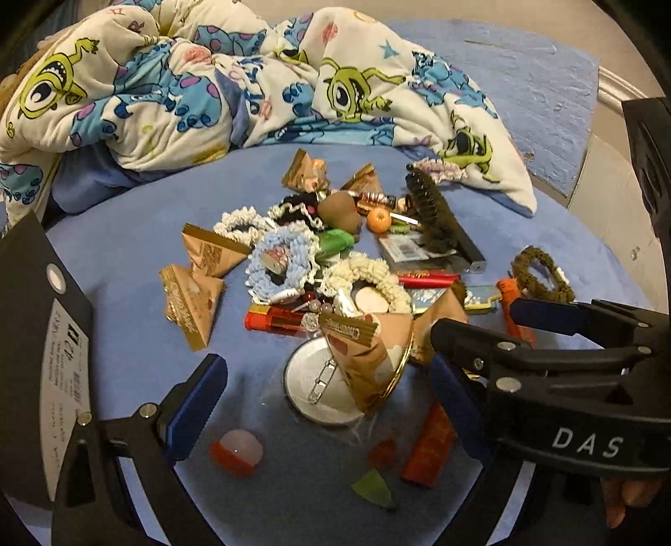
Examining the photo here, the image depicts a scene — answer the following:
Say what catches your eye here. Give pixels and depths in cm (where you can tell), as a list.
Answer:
- round badge [318, 386]: 13.3 cm
- black shoebox [37, 336]
- bundled cartoon-print blanket [235, 84]: 36.7 cm

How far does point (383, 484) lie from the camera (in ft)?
0.322

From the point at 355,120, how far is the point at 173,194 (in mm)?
383

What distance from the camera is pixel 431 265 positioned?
19.4cm

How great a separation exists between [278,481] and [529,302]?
7.22 inches

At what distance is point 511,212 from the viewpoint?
27.5 centimetres

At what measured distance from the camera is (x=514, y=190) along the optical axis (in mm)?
273

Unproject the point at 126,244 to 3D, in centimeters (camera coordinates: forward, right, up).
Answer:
(24.8, -25.4, 4.6)

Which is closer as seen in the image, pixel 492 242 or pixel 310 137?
pixel 492 242

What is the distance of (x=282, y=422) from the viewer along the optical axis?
0.125 meters

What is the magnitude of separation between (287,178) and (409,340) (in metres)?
0.260

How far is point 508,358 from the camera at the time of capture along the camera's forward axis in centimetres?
6.4

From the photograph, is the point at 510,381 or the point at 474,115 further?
the point at 474,115

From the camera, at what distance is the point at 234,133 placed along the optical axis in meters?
0.429

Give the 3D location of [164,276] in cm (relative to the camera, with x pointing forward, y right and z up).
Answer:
(14.3, -10.7, 0.3)

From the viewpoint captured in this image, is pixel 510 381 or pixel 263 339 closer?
pixel 510 381

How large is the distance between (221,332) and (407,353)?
123mm

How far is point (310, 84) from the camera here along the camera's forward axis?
1.493 feet
